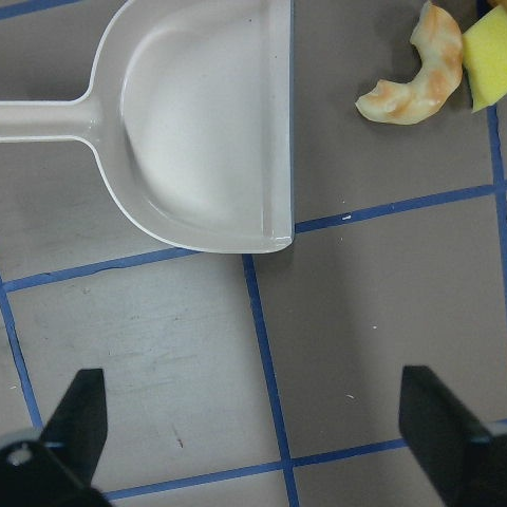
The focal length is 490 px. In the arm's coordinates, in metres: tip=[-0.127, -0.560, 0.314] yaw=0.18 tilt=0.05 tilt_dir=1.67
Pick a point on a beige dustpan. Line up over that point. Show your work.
Beige dustpan: pixel (188, 127)
Going straight down, the gripper lands at: (237, 245)
Offset right in the picture ≈ -0.042 m
Offset up in the picture ≈ 0.105 m
Picture right, in the arm's axes = (cos(yaw), sin(yaw)) = (cos(0.18), sin(0.18)) = (0.984, 0.179)
Picture up, in the arm's axes = (-sin(yaw), cos(yaw)) = (-0.179, 0.984)
Move = offset right * picture right + offset up * picture up = -0.042 * (0.984, 0.179) + 0.105 * (-0.179, 0.984) = (-0.060, 0.096) m
Goal = tip + move = (-0.127, -0.560) + (-0.060, 0.096) = (-0.187, -0.464) m
Distance to move = sqrt((-0.060)^2 + 0.096^2) = 0.113 m
Lined up before moving (within 0.02 m)? 0.113 >= 0.02, so no
